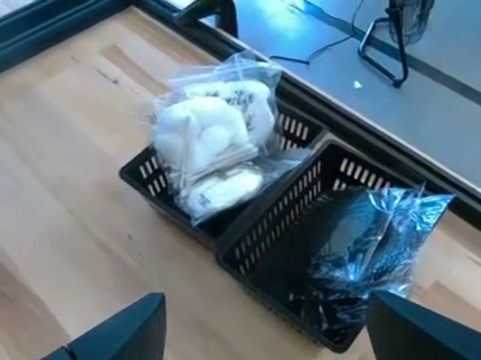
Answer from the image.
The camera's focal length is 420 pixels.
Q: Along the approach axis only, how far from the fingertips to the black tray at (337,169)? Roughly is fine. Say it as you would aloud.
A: two hundred eighty-one millimetres
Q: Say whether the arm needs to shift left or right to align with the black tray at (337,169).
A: right
